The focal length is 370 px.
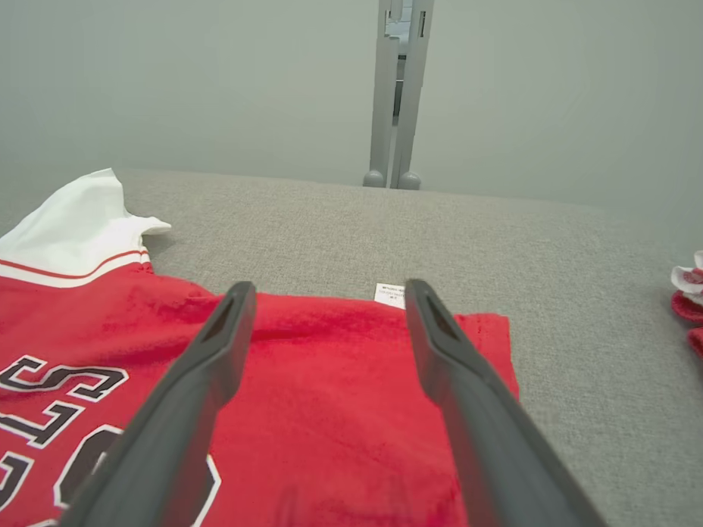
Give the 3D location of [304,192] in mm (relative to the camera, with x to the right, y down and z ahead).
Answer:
(-53, -80, 413)

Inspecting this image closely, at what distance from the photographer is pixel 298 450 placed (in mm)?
188

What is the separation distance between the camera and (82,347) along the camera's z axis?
0.210 metres

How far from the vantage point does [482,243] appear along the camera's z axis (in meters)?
0.341

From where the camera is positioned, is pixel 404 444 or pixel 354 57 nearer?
pixel 404 444

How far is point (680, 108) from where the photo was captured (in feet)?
1.955

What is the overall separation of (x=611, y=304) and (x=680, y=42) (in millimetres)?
506

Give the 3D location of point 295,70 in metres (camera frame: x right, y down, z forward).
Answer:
(-0.097, -0.336, 0.635)

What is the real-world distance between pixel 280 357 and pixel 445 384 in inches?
6.30

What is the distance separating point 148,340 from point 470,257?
252 millimetres

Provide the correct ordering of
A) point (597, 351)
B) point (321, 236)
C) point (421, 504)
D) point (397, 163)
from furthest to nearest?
1. point (397, 163)
2. point (321, 236)
3. point (597, 351)
4. point (421, 504)

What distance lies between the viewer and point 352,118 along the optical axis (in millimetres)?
679

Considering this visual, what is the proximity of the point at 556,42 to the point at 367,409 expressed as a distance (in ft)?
2.028

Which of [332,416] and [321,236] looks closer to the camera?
[332,416]

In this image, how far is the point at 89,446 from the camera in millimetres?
183

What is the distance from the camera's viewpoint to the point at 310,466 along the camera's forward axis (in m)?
0.182

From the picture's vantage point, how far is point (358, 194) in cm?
41.9

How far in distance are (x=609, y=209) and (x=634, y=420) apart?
27.0 centimetres

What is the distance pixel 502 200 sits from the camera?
1.405 feet

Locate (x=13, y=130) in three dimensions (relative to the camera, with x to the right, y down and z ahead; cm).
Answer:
(-78.0, -30.8, 76.4)

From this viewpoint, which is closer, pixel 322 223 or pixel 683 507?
pixel 683 507

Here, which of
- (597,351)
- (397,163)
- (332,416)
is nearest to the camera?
(332,416)

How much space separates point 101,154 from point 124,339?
76.0cm
